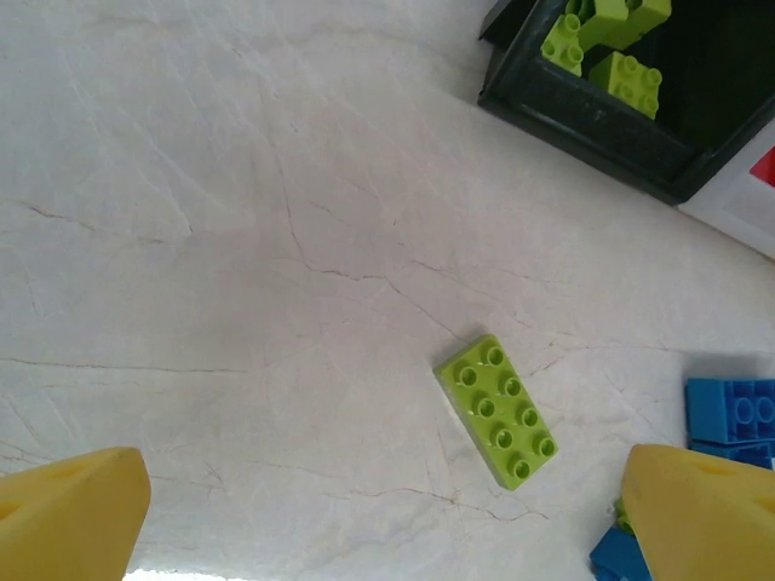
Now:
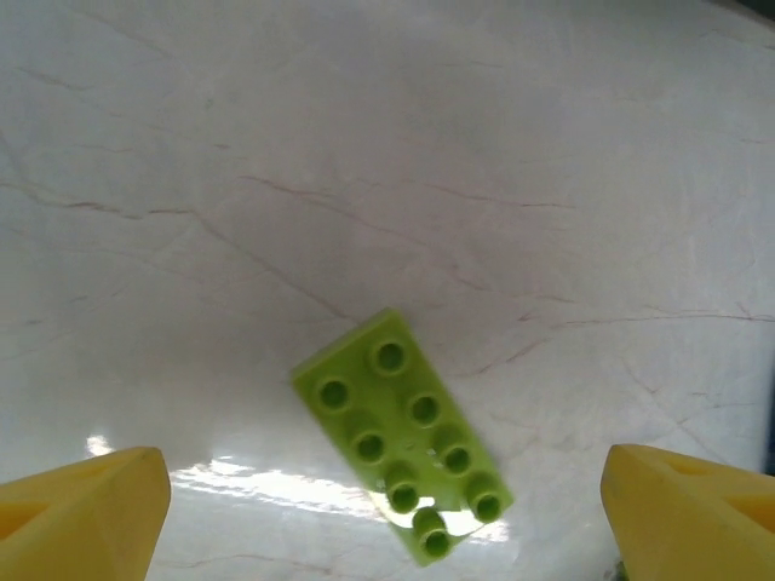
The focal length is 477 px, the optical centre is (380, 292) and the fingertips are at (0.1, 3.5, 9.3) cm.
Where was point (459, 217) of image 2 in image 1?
[515, 286]
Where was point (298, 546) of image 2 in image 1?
[436, 483]
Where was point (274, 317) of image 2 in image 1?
[425, 338]
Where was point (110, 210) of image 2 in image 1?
[344, 274]
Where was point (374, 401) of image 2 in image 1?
[487, 381]
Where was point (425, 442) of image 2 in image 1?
[512, 407]
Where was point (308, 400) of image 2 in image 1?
[452, 381]
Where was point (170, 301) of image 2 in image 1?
[371, 327]
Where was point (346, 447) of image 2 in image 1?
[473, 408]
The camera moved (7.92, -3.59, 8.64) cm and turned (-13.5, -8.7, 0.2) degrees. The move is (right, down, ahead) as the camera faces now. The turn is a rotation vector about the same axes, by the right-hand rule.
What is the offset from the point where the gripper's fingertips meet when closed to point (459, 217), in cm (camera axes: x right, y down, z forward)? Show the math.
Same point in image 1: (515, 286)
Lens distortion: small
Without the rotation = (515, 286) rotated by (13.5, 8.7, -0.2) degrees = (603, 166)
Disparity in x = 603 - 459 = 144 px
Pixels from centre = 603 - 380 = 223 px
Depth = (focal length * move right - pixels from centre * move ahead) / disparity = (477 * 7.92 - 223 * 8.64) / 144 = (3777.84 - 1926.72) / 144 = 1851.12 / 144 = 12.9 cm
Right of the camera = (x - centre x) * depth / focal length = (459 - 380) * 12.9 / 477 = 2.1 cm
Down from the camera = (y - centre y) * depth / focal length = (217 - 292) * 12.9 / 477 = -2.0 cm
From the fingertips = (right, down, depth) - fingertips = (2.1, -2.0, 12.9) - (0.1, 3.5, 9.3) = (2.0, -5.5, 3.6) cm
Would closing now pinch that exact spot? no
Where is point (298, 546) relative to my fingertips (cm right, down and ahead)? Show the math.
Same point in image 1: (436, 483)
Lens distortion: small
Without the rotation = (436, 483) rotated by (13.5, 8.7, -0.2) degrees = (506, 365)
Disparity in x = 506 - 298 = 208 px
Pixels from centre = 506 - 380 = 126 px
Depth = (focal length * move right - pixels from centre * move ahead) / disparity = (477 * 7.92 - 126 * 8.64) / 208 = (3777.84 - 1088.64) / 208 = 2689.2 / 208 = 12.9 cm
Right of the camera = (x - centre x) * depth / focal length = (298 - 380) * 12.9 / 477 = -2.2 cm
Down from the camera = (y - centre y) * depth / focal length = (546 - 292) * 12.9 / 477 = 6.9 cm
From the fingertips = (right, down, depth) - fingertips = (-2.2, 6.9, 12.9) - (0.1, 3.5, 9.3) = (-2.3, 3.4, 3.6) cm
Would closing now pinch that exact spot? no
